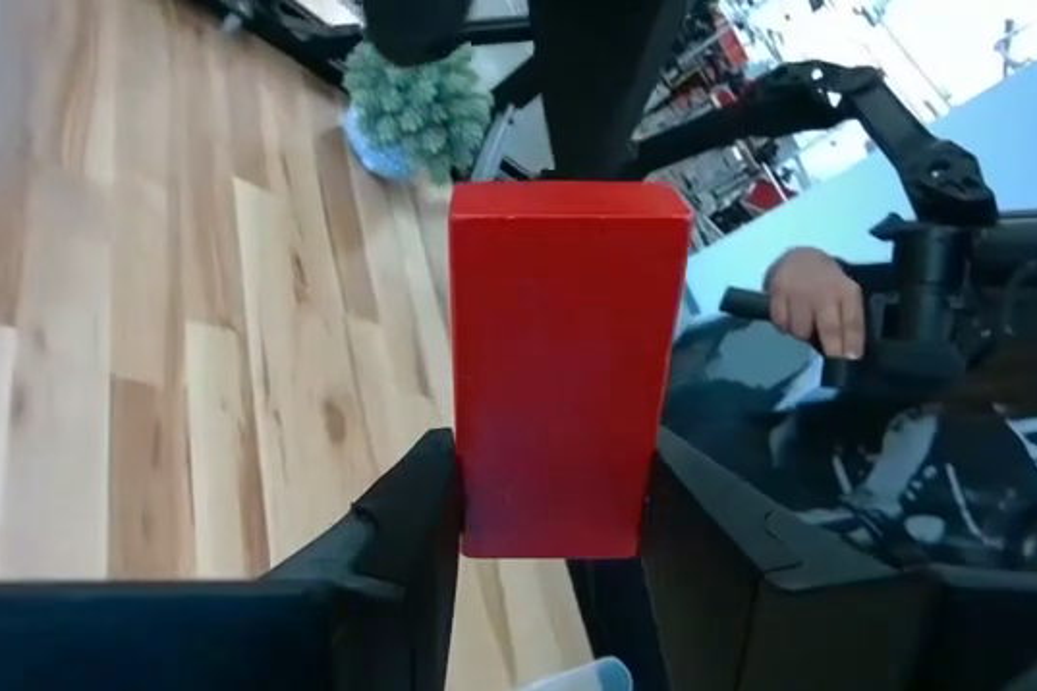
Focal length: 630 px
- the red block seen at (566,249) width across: 3 cm
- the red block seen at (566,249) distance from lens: 8 cm
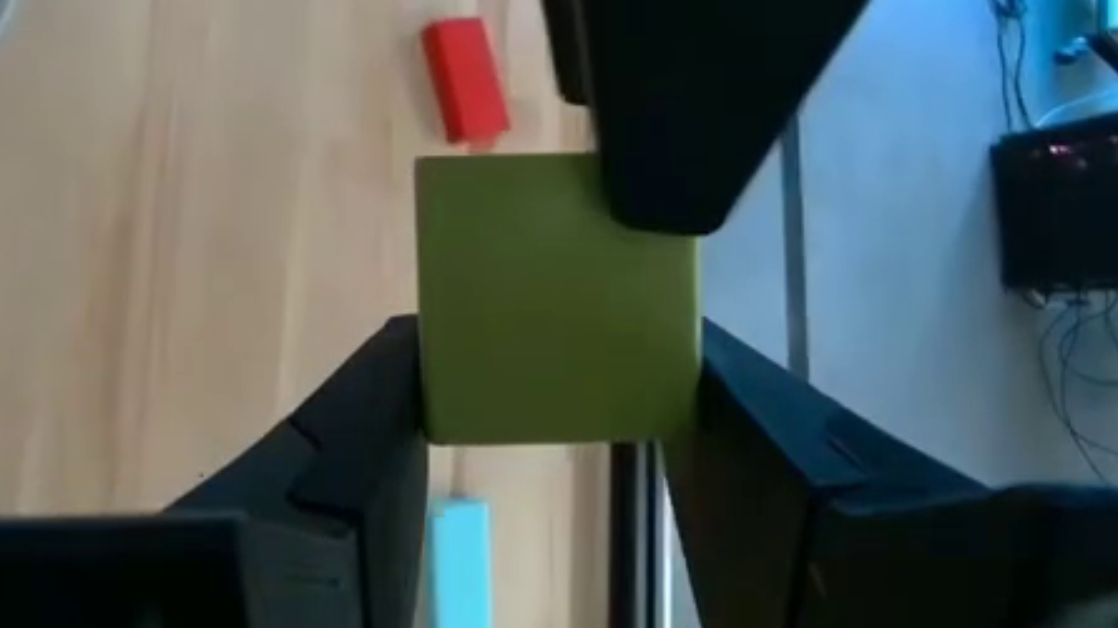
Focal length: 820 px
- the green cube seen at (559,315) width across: 3 cm
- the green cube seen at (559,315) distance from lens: 9 cm
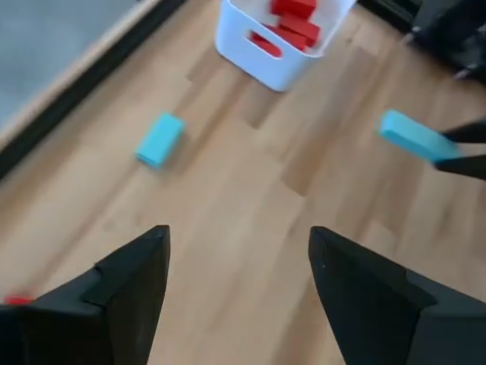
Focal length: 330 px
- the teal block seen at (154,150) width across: 3 cm
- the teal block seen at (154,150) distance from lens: 36 cm
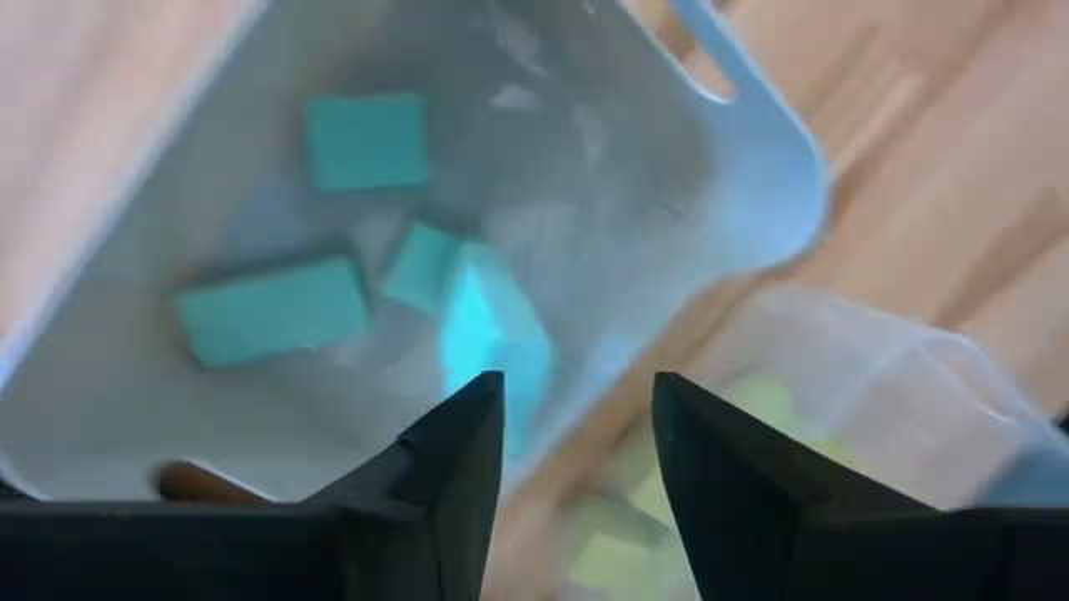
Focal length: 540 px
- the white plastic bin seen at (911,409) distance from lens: 29 cm
